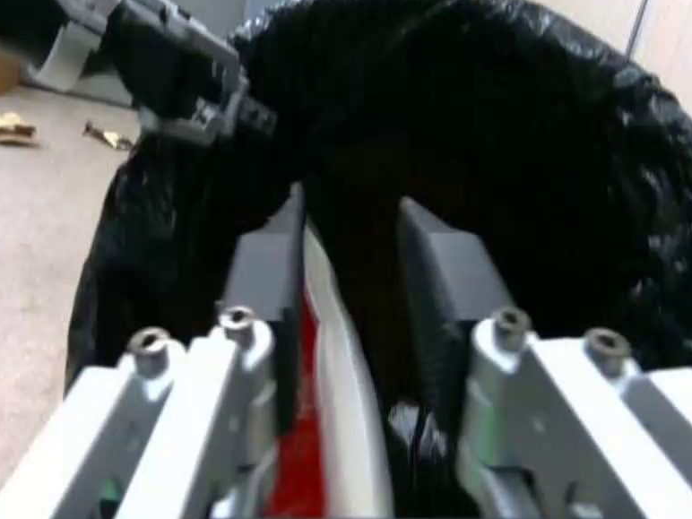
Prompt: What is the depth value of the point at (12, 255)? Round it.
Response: 77 centimetres from the camera.

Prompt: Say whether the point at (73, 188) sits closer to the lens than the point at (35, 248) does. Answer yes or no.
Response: No

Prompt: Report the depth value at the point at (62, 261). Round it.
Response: Estimated at 81 centimetres.

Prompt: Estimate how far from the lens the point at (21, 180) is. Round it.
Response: Looks like 104 centimetres.

